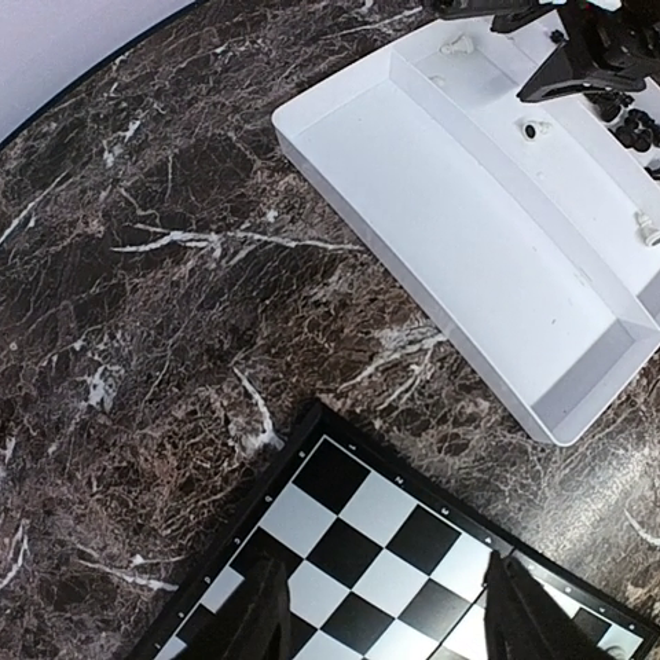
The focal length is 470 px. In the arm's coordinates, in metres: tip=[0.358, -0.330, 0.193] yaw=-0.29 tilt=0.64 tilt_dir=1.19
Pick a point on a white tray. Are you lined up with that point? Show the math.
White tray: at (508, 233)
Going straight down, the gripper lands at: (366, 494)
Error right in the picture ≈ 0.094 m
Error up in the picture ≈ 0.158 m
Picture right, in the arm's axes = (cos(yaw), sin(yaw)) = (cos(-0.29), sin(-0.29)) = (0.958, -0.286)
Picture up, in the arm's axes = (-sin(yaw), cos(yaw)) = (0.286, 0.958)
Move = error right * picture right + error up * picture up = 0.094 * (0.958, -0.286) + 0.158 * (0.286, 0.958) = (0.135, 0.124) m
Goal = tip + move = (0.358, -0.330) + (0.135, 0.124) = (0.493, -0.206) m
Length of the move = sqrt(0.135^2 + 0.124^2) = 0.183 m
Lined up (within 0.02 m)? 0.183 >= 0.02, so no
